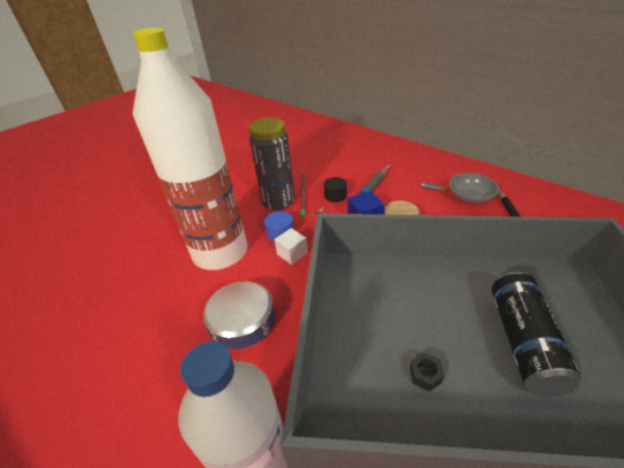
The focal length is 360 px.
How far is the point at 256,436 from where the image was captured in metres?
0.243

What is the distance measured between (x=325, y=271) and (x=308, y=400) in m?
0.186

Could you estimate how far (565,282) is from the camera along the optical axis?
473mm

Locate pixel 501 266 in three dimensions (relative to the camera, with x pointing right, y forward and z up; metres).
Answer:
(0.276, 0.504, -0.046)

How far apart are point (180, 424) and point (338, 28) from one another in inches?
37.26

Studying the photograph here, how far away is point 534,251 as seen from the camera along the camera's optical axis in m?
0.501

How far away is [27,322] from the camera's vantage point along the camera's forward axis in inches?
19.54

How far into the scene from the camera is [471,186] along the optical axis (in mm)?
652

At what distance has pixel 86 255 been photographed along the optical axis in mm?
589

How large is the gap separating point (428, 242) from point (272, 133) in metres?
0.285

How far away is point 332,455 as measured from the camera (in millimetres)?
291

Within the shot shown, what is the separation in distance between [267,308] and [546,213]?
1.624 ft

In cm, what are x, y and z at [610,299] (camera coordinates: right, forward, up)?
(39.0, 44.7, -8.5)

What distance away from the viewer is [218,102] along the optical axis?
3.487 ft

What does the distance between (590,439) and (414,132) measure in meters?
0.752

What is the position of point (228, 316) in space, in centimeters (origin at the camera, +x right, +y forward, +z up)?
(-10.0, 43.5, -9.9)

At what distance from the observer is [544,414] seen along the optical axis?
35.2 cm
